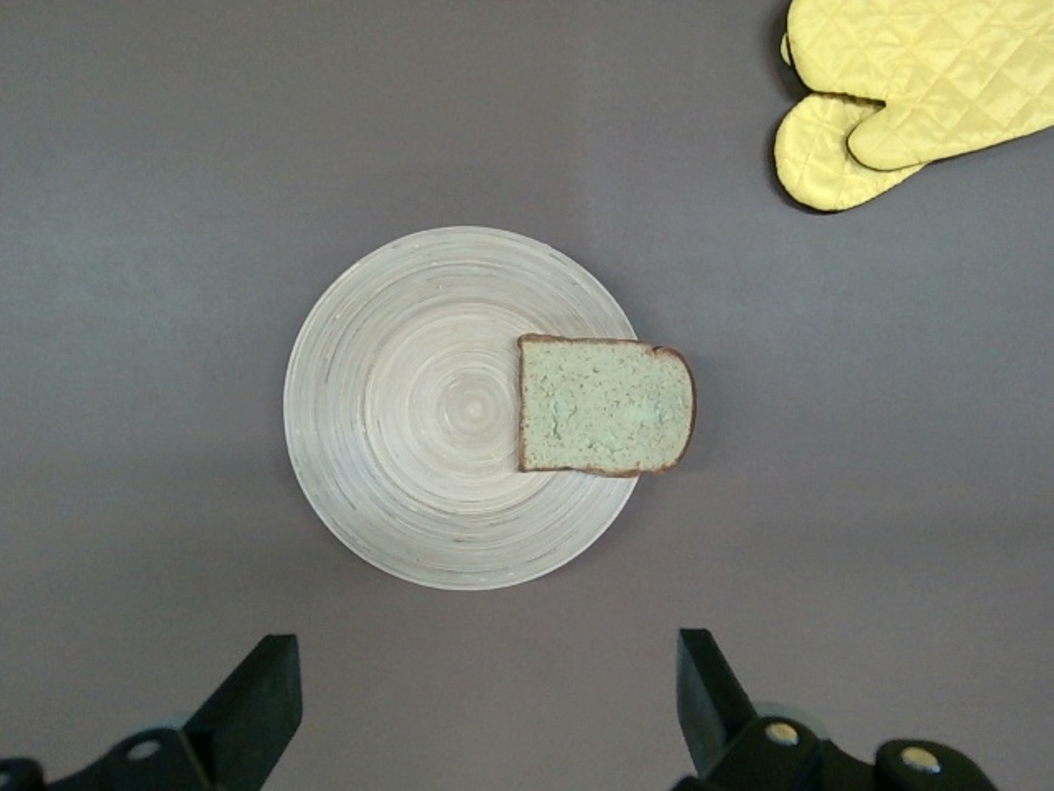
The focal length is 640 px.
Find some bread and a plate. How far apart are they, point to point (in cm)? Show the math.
Bread: pixel (605, 404), depth ≈ 51.0 cm
Plate: pixel (404, 363), depth ≈ 54.5 cm
Difference across the image ≈ 17.1 cm
Depth difference = 54.5 - 51.0 = 3.5 cm
Total distance = √(difference across the image² + depth difference²) = √(17.1² + 3.5²) = 17.5 cm
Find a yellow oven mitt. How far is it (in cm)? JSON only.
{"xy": [960, 70], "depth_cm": 52.0}
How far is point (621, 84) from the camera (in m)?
0.54
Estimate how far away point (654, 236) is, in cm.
54.8
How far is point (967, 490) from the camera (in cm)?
56.6
